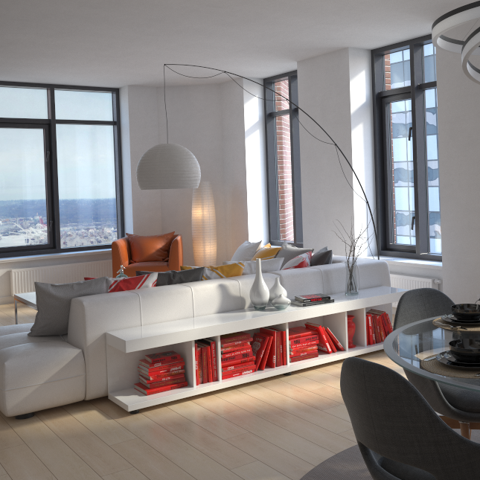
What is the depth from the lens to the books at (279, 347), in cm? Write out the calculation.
Edge pixels: (278, 329), (282, 365)
Real size across the line of sight ≈ 28.6 cm
Size in pixels = √((282 - 278)² + (365 - 329)²) = 36 px
Focal length ≈ 660 px
Depth = focal length · real size / size in pixels = 660 · 28.6 / 36 = 524.3 cm
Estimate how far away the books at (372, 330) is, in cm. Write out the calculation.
Edge pixels: (369, 312), (372, 344)
Real size across the line of sight ≈ 27.6 cm
Size in pixels = √((372 - 369)² + (344 - 312)²) = 32 px
Depth = focal length · real size / size in pixels = 660 · 27.6 / 32 = 569.2 cm
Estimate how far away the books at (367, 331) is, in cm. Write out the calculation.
Edge pixels: (367, 313), (367, 345)
Real size across the line of sight ≈ 27.3 cm
Size in pixels = 345 - 313 = 32 px
Depth = focal length · real size / size in pixels = 660 · 27.3 / 32 = 563.1 cm
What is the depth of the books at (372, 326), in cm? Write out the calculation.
Edge pixels: (370, 313), (373, 344)
Real size across the line of sight ≈ 27.2 cm
Size in pixels = √((373 - 370)² + (344 - 313)²) = 31 px
Depth = focal length · real size / size in pixels = 660 · 27.2 / 31 = 579.1 cm
